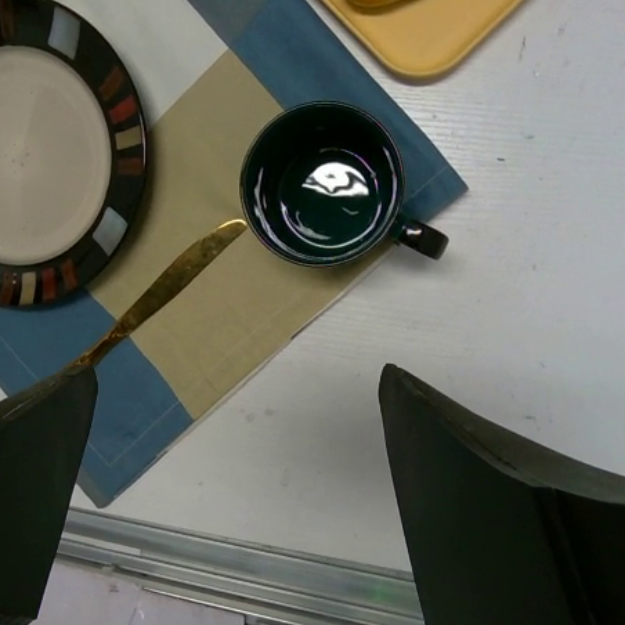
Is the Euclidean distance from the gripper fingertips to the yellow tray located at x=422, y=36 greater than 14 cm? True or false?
True.
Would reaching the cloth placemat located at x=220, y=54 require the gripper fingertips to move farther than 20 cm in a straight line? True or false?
True.
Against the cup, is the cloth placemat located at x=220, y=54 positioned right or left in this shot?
left
